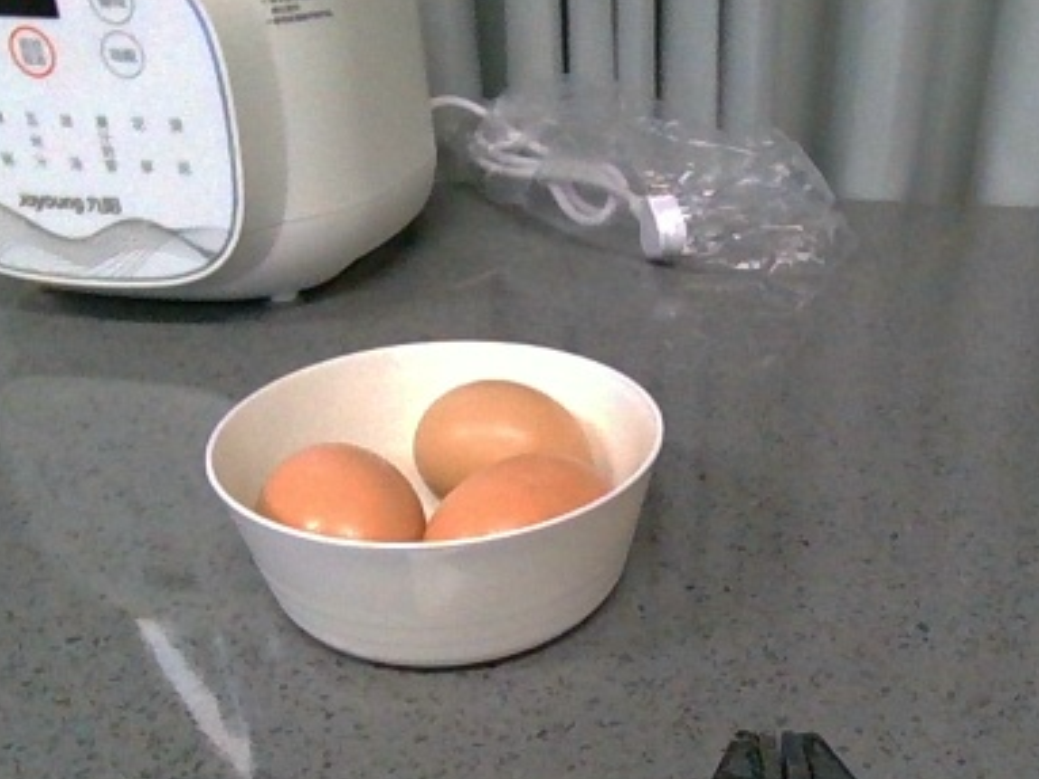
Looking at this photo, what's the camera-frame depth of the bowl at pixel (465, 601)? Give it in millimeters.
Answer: About 252mm.
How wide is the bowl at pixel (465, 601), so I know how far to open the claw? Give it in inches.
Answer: About 3.8in.
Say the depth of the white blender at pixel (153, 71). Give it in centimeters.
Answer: About 40.8cm.
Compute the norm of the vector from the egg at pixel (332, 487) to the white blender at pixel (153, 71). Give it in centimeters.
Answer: About 24.3cm.
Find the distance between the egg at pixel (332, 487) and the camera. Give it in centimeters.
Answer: About 26.8cm.
